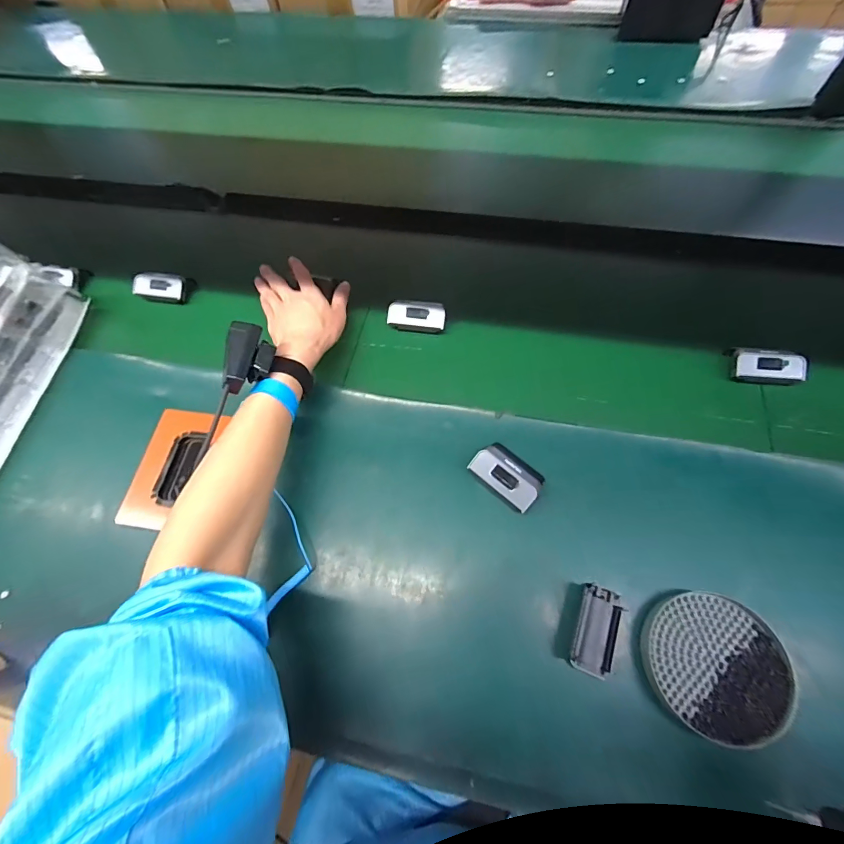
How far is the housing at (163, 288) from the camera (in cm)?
58.4
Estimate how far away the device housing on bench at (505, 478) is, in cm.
42.8
